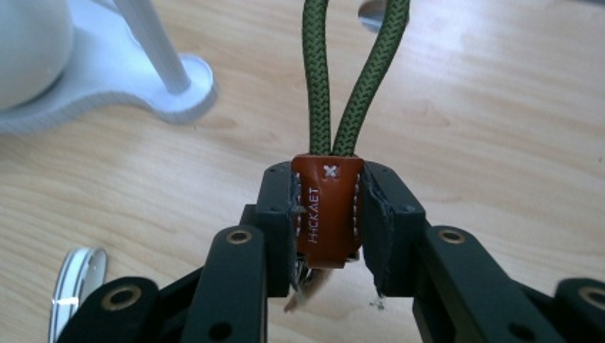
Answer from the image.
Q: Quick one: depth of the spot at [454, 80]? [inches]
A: Depth: 10.5 in.
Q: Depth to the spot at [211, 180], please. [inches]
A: The camera is 9.1 in from the spot at [211, 180].
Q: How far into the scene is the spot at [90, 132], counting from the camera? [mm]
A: Somewhere near 250 mm.
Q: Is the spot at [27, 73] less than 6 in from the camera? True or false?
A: False
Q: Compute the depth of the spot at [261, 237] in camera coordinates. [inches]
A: Roughly 2.8 in from the viewpoint.
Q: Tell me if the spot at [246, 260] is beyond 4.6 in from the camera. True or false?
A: False
